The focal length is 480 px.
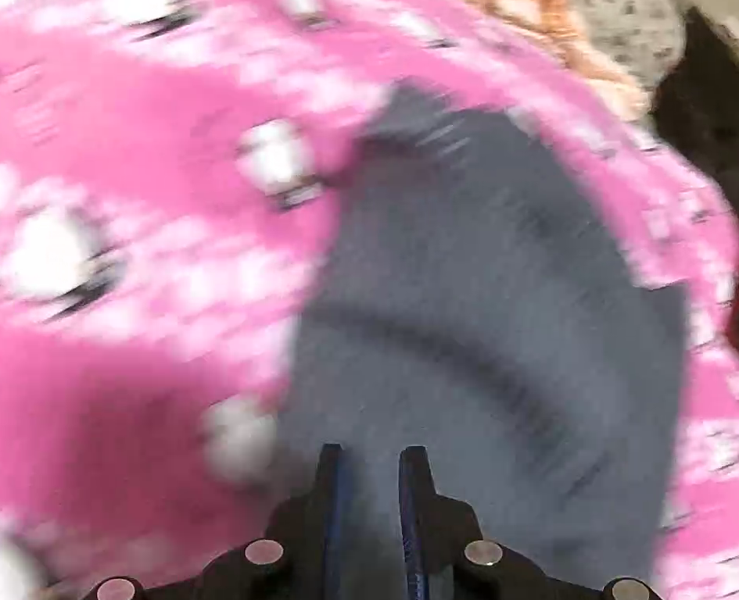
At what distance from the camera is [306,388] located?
200mm

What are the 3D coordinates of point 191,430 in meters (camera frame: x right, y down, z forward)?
(-0.072, 0.051, 0.180)

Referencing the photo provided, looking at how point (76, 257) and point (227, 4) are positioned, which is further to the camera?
point (227, 4)

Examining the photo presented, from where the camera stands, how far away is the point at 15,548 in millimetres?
124

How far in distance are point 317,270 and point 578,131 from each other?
0.31 m

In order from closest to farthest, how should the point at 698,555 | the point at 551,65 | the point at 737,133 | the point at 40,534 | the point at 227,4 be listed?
the point at 40,534 < the point at 227,4 < the point at 698,555 < the point at 551,65 < the point at 737,133

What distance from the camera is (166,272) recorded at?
0.20m

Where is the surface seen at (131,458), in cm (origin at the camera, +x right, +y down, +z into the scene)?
(-9.2, 5.9, 16.3)

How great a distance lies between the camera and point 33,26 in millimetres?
168

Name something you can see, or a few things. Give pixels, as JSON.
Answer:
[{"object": "grey striped garment", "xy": [496, 338]}]

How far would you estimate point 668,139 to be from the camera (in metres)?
0.99

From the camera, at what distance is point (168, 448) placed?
172mm

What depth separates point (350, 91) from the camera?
10.34 inches

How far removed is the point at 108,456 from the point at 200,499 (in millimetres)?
40

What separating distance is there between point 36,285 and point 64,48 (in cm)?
11.8

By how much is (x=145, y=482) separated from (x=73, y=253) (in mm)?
100

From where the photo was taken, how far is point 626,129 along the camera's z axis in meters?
0.52

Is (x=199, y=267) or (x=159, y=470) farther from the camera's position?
(x=199, y=267)
